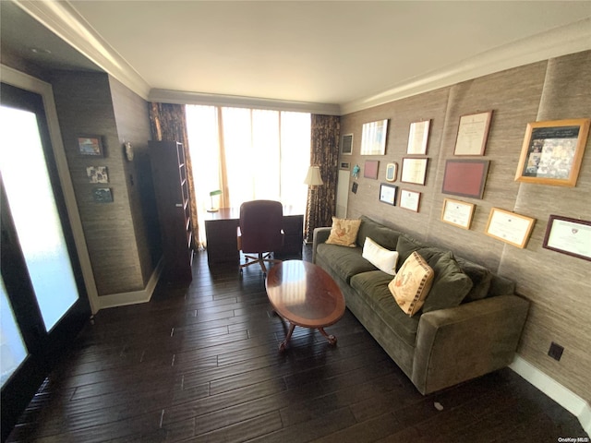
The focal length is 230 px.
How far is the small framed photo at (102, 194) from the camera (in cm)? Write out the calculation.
Opposite edges: (92, 195), (113, 195)
True size ≈ 20.3 cm
Size in the image = 113 − 92 = 21 px
Depth = focal length × true size / size in the image = 230 × 20.3 / 21 = 222.3 cm
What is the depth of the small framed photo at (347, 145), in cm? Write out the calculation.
Opposite edges: (347, 133), (346, 154)
True size ≈ 36.6 cm
Size in the image = √((347 − 346)² + (154 − 133)²) = 21 px
Depth = focal length × true size / size in the image = 230 × 36.6 / 21 = 400.9 cm
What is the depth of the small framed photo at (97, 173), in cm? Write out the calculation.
Opposite edges: (86, 174), (108, 174)
True size ≈ 21.0 cm
Size in the image = 108 − 86 = 22 px
Depth = focal length × true size / size in the image = 230 × 21.0 / 22 = 219.5 cm
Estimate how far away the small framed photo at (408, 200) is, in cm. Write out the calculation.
Opposite edges: (411, 190), (408, 210)
True size ≈ 23.8 cm
Size in the image = √((411 − 408)² + (210 − 190)²) = 20 px
Depth = focal length × true size / size in the image = 230 × 23.8 / 20 = 273.7 cm
